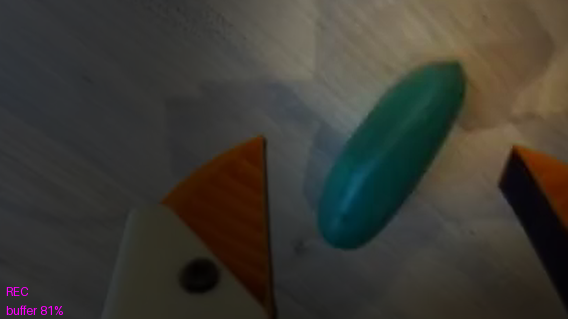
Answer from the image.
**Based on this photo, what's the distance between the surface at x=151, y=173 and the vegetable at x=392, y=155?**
Close to 0.108 m.

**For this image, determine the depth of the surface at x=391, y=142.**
Depth: 0.197 m.

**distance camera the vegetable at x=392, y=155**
Approximately 0.197 m.

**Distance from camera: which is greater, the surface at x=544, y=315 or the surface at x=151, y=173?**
That's the surface at x=544, y=315.

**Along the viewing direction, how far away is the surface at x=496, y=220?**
0.238 m or so.

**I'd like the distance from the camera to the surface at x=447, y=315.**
Its depth is about 0.261 m.

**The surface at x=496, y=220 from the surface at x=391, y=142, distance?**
It comes to 0.078 m.

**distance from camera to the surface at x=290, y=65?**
0.208 m.

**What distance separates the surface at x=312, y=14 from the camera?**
Around 0.199 m.

